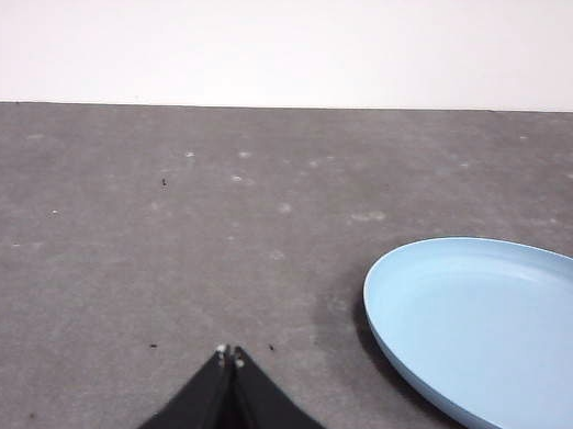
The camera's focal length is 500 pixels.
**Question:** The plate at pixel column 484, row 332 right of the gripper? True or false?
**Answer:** true

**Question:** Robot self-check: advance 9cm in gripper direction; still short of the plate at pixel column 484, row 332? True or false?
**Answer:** true

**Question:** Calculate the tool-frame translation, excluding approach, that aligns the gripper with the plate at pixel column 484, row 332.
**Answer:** 16.6cm to the right, 8.7cm down

